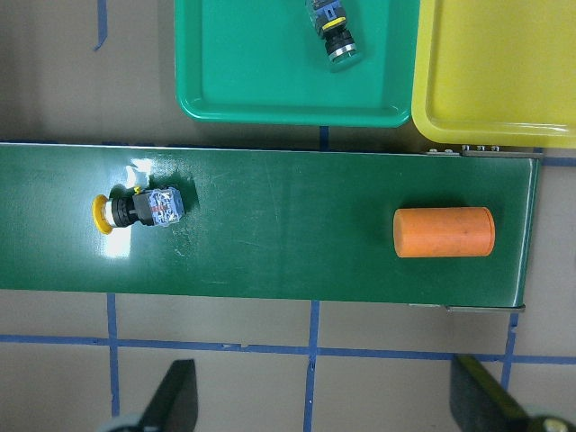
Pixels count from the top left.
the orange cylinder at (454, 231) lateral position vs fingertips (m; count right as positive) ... +0.139
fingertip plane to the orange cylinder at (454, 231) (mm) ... 228
